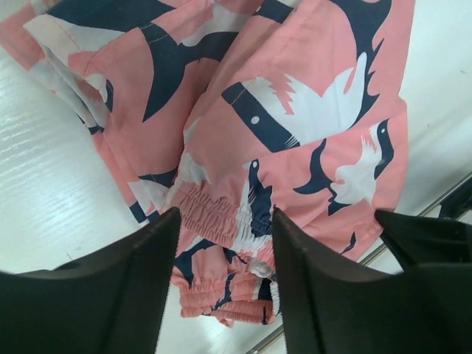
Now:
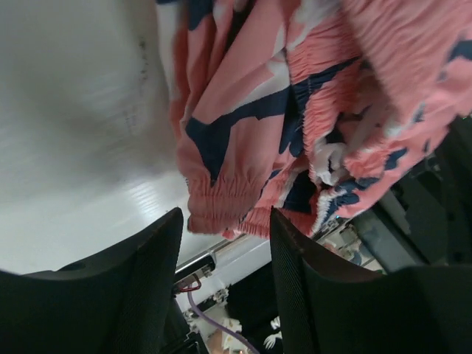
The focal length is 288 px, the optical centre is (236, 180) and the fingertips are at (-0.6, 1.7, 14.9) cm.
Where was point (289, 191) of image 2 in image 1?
[260, 286]
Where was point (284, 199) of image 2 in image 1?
[257, 292]
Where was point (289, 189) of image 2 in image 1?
[259, 285]
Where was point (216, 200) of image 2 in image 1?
[193, 298]
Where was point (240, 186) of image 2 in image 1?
[206, 287]
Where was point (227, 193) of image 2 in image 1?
[198, 292]
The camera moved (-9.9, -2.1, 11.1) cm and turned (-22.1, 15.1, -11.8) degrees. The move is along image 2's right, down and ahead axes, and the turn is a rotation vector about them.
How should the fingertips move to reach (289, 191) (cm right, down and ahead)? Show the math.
In image 1: (260, 286)
Lens distortion: small
With the camera's turn undone = (260, 286) rotated by (22.1, -15.1, 11.8) degrees = (174, 166)
Disparity in x = 174 − 289 = -115 px
Pixels from centre = 174 − 236 = -62 px
Depth = (focal length × move right − pixels from centre × move ahead) / disparity = (288 × (-9.9) − (-62) × 11.1) / (-115) = (-2851.2 − (-688.2)) / (-115) = -2163 / (-115) = 18.8 cm
Right of the camera = (x − centre x) × depth / focal length = (289 − 236) × 18.8 / 288 = 3.5 cm
Down from the camera = (y − centre y) × depth / focal length = (191 − 180) × 18.8 / 288 = 0.7 cm
From the fingertips = (right, down, depth) − fingertips = (3.5, 0.7, 18.8) − (-0.6, 1.7, 14.9) = (4.1, -1.0, 3.9) cm
Between the fingers? no
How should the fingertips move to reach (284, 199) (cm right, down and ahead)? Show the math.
In image 1: (257, 292)
Lens distortion: small
With the camera's turn undone = (257, 292) rotated by (22.1, -15.1, 11.8) degrees = (170, 171)
Disparity in x = 170 − 284 = -114 px
Pixels from centre = 170 − 236 = -66 px
Depth = (focal length × move right − pixels from centre × move ahead) / disparity = (288 × (-9.9) − (-66) × 11.1) / (-114) = (-2851.2 − (-732.6)) / (-114) = -2118.6 / (-114) = 18.6 cm
Right of the camera = (x − centre x) × depth / focal length = (284 − 236) × 18.6 / 288 = 3.1 cm
Down from the camera = (y − centre y) × depth / focal length = (199 − 180) × 18.6 / 288 = 1.2 cm
From the fingertips = (right, down, depth) − fingertips = (3.1, 1.2, 18.6) − (-0.6, 1.7, 14.9) = (3.7, -0.5, 3.7) cm
Between the fingers? no
